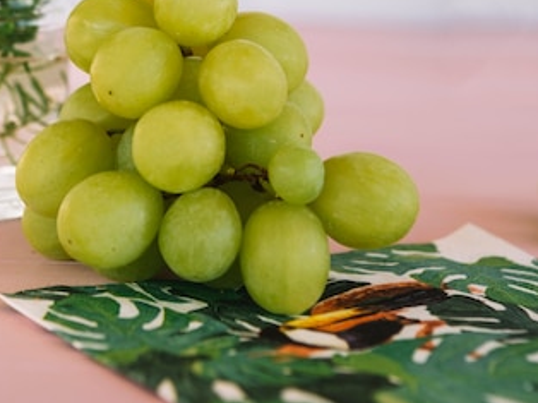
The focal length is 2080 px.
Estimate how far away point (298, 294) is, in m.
0.520
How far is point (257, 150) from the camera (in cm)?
54.8
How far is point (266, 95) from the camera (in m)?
0.530
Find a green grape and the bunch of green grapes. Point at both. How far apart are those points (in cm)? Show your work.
Green grape: at (285, 258), depth ≈ 51.9 cm
Bunch of green grapes: at (197, 143), depth ≈ 52.6 cm
Gap across the image ≈ 3.6 cm
Depth gap = 52.6 - 51.9 = 0.7 cm
Straight-line distance = √(gap across the image² + depth gap²) = √(3.6² + 0.7²) = 3.7 cm
